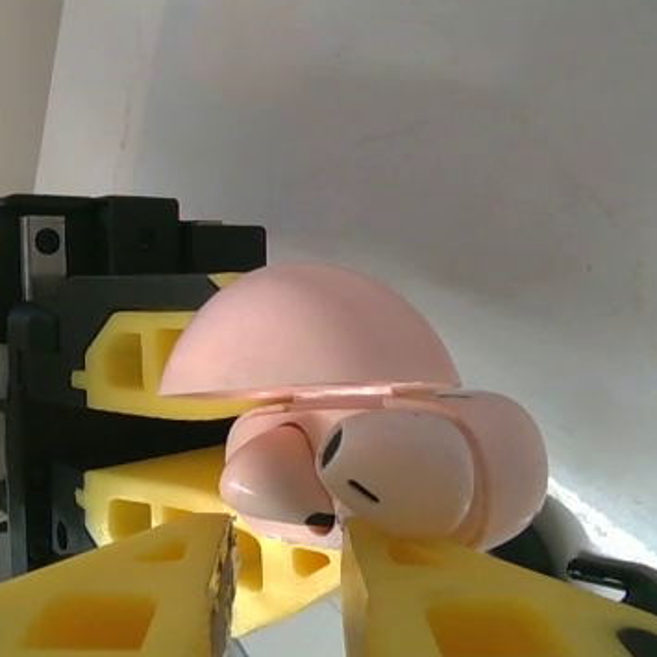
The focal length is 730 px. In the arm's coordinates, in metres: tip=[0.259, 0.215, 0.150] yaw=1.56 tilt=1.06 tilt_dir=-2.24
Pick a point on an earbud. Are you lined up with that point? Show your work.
Earbud: pixel (398, 467)
Where the gripper would land if it went straight down: (330, 540)
Gap right in the picture ~ 0.016 m
Gap up in the picture ~ 0.011 m
Picture right, in the arm's axes = (cos(yaw), sin(yaw)) = (cos(1.56), sin(1.56)) = (0.011, 1.000)
Picture up, in the arm's axes = (-sin(yaw), cos(yaw)) = (-1.000, 0.011)
Move = gap right * picture right + gap up * picture up = 0.016 * (0.011, 1.000) + 0.011 * (-1.000, 0.011) = (-0.011, 0.016) m
Goal = tip + move = (0.259, 0.215) + (-0.011, 0.016) = (0.248, 0.231) m
Distance to move = sqrt((-0.011)**2 + 0.016**2) = 0.019 m
Lined up (within 0.02 m)? 0.019 < 0.02, so yes
